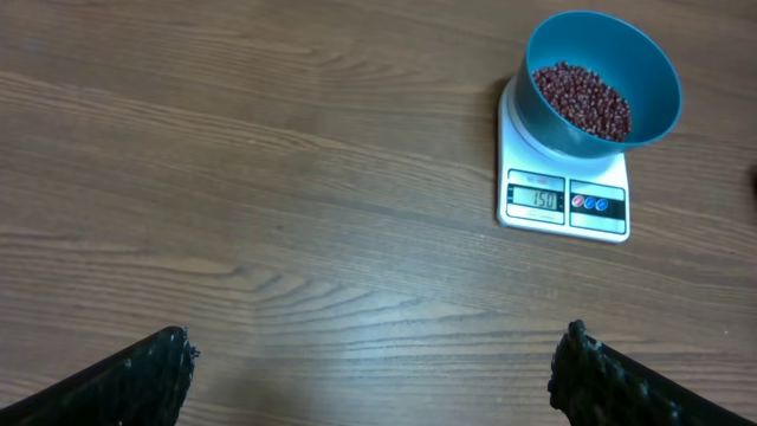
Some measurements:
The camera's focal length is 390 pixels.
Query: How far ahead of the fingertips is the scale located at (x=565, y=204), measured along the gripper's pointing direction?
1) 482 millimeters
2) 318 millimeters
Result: 2
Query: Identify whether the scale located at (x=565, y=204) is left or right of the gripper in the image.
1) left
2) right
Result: 2
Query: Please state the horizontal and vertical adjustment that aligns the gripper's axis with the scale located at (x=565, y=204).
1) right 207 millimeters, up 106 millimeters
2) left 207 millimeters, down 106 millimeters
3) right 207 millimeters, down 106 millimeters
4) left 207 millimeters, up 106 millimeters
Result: 3
